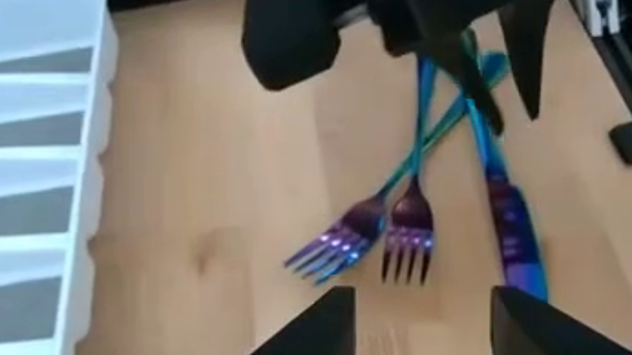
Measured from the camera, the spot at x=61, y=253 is 31.9 cm away.
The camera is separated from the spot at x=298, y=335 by 8.1 cm.
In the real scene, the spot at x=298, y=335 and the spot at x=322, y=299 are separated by 1.6 cm, point to point.
